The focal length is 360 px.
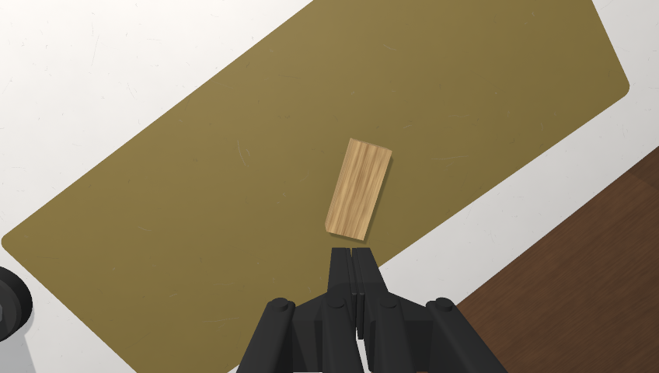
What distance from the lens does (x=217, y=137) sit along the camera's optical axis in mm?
388

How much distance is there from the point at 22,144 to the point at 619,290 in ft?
6.025

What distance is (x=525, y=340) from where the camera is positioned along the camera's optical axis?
1.422 metres

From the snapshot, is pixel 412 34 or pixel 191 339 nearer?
pixel 412 34

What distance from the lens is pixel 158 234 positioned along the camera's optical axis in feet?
1.333

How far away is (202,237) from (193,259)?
0.030 metres

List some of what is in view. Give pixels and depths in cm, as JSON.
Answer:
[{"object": "block", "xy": [357, 189], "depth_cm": 38.8}]

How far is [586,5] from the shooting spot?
392mm

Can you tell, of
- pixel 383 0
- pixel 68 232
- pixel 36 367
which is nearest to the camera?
pixel 383 0

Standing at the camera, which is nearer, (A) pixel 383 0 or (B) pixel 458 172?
(A) pixel 383 0

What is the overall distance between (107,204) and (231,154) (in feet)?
0.477

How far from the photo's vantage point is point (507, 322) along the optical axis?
4.579ft

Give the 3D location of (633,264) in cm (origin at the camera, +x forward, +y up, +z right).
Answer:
(138.7, -30.0, 116.8)

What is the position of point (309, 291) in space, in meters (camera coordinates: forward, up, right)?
(0.439, -0.128, -0.024)

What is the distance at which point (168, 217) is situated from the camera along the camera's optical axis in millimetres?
403

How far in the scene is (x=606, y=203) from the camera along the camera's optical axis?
1.317m

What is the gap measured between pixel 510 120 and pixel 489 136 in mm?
30

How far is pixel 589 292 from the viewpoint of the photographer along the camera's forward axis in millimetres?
1398
